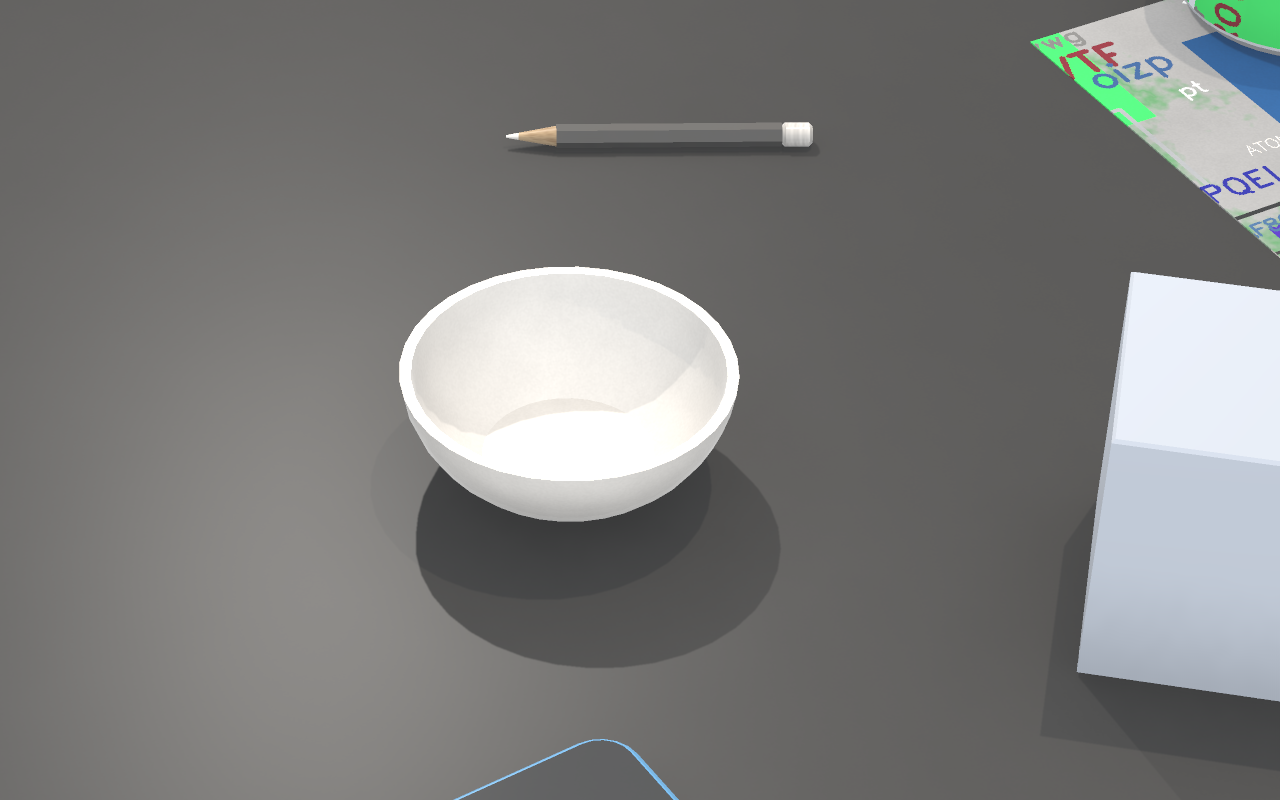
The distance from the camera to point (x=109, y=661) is 31.4 inches.
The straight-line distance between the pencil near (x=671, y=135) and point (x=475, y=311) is 5.0 inches.
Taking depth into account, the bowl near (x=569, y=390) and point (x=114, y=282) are 5.4 inches apart.
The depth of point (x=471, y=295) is 33.9 inches.
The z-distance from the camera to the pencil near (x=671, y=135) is 38.0 inches.
